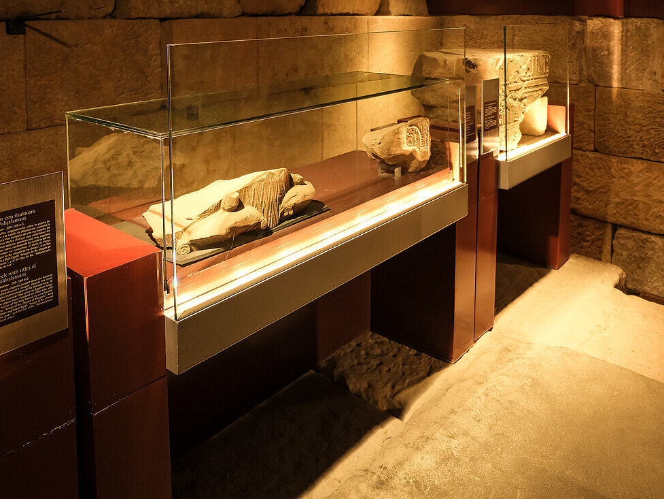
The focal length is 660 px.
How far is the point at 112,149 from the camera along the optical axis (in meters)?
1.95

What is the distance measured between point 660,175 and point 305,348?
9.89 feet

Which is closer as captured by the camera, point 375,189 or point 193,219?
point 193,219

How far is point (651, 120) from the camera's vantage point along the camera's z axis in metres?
4.74

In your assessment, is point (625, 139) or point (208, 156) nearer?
point (208, 156)

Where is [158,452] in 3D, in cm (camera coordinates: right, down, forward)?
(-52, 60, 198)

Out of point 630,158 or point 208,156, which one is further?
point 630,158

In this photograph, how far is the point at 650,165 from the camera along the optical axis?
190 inches

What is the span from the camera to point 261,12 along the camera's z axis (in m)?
3.87

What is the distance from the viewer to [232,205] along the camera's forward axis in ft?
6.64

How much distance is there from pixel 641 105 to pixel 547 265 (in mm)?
1330

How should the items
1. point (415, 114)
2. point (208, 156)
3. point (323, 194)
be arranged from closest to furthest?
point (208, 156) < point (323, 194) < point (415, 114)

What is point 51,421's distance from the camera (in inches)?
66.3

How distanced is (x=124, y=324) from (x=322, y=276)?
2.40 feet

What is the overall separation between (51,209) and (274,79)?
151 centimetres

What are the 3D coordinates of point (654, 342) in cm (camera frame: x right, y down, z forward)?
(195, 56, 398)

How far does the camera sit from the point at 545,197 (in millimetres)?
4907

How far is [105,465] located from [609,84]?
4.46 metres

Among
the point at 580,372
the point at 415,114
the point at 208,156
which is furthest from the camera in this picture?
the point at 580,372

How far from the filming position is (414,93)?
8.95 ft

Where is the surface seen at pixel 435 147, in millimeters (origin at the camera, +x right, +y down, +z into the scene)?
(472, -466, 3028)

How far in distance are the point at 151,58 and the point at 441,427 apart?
2.27 m

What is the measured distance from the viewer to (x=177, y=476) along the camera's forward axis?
2.78 meters
